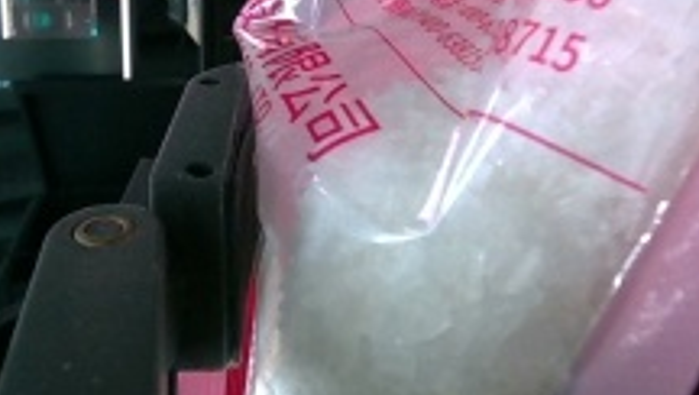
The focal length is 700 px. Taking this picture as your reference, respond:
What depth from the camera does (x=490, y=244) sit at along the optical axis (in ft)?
0.22

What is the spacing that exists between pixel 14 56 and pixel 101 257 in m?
1.67

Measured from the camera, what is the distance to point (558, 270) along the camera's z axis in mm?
63

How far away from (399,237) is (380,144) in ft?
0.04

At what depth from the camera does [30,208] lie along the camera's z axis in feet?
6.23

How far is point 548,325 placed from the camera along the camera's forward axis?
63mm

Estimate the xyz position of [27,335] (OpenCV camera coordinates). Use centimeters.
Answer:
(-2.8, 1.2, 6.0)

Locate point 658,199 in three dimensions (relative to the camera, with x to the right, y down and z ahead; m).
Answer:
(0.026, 0.000, 0.061)

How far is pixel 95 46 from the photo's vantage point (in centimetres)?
155.4

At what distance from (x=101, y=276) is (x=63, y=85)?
5.458 ft

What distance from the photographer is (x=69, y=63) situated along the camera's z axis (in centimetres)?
155.5

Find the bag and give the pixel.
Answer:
(535, 157)

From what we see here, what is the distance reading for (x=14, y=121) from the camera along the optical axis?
187.6 centimetres

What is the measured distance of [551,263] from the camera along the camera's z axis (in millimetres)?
64
